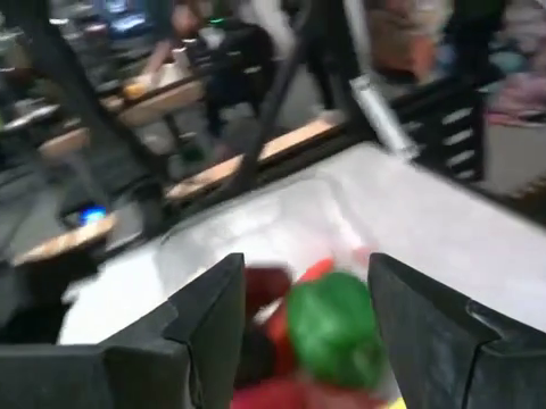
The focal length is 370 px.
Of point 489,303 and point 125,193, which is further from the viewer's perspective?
point 125,193

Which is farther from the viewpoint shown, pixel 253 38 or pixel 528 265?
pixel 253 38

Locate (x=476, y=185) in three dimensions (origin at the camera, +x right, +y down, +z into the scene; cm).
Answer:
(23.6, -2.2, 42.6)

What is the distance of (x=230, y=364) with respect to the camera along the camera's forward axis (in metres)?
0.085

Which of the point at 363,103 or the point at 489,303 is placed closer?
the point at 489,303

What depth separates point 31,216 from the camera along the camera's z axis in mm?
3080

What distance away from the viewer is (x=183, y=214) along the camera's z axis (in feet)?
1.884

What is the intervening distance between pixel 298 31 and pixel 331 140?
185mm

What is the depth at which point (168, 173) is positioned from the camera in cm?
55.9

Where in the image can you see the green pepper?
(332, 324)

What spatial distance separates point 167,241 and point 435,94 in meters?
0.512

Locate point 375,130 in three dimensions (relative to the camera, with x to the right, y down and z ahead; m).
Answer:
(0.169, -0.122, 0.606)

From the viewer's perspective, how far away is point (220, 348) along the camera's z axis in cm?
7.6

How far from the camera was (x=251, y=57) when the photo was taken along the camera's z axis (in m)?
1.634

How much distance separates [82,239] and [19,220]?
3070 mm

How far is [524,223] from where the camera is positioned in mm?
354

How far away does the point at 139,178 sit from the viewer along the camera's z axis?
534 millimetres

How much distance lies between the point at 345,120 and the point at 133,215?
0.389 metres
